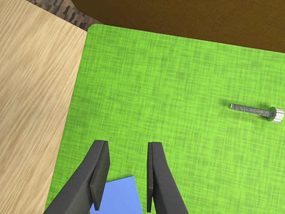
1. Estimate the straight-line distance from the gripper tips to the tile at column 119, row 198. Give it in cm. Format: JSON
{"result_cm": 12.4}
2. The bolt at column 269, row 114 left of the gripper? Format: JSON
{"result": false}
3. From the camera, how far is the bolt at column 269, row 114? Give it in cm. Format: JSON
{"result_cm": 19.2}
